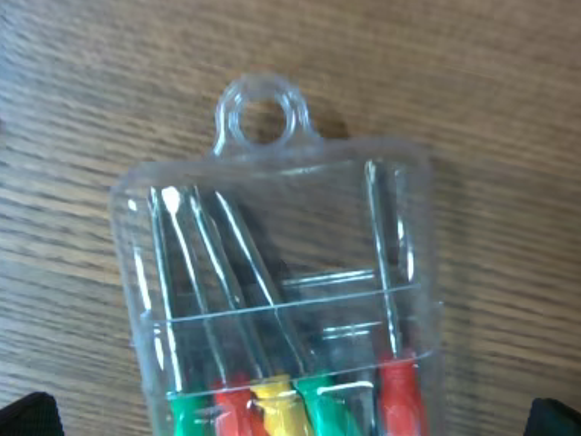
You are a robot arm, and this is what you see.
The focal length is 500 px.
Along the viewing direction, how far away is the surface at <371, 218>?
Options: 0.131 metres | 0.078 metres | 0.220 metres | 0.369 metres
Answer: 0.131 metres
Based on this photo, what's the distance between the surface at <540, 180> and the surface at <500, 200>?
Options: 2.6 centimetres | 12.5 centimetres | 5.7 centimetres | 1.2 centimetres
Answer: 1.2 centimetres
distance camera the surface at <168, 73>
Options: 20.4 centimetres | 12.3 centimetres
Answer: 12.3 centimetres
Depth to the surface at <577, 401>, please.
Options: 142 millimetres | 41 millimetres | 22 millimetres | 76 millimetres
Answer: 142 millimetres
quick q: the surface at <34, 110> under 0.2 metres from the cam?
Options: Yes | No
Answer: Yes
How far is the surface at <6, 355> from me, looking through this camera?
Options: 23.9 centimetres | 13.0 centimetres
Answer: 13.0 centimetres
